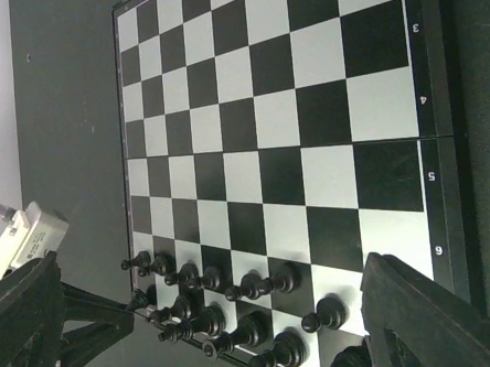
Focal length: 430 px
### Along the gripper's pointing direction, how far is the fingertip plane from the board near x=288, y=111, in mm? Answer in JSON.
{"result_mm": 152}

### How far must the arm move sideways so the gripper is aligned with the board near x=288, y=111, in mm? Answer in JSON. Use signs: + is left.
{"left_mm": -44}

